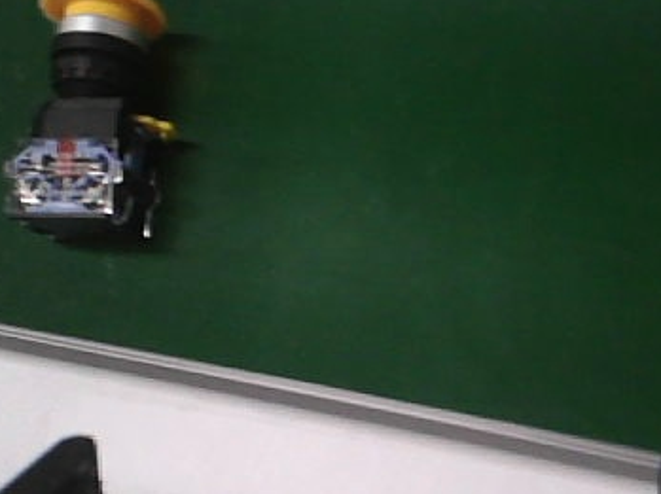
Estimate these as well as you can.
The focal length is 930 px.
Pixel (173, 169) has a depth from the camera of 305 millimeters.
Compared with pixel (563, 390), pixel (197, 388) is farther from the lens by 97 millimeters.
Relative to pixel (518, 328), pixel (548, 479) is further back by 52 millimeters.
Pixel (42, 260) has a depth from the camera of 303 millimeters.
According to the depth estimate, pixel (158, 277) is 293 millimeters from the camera.
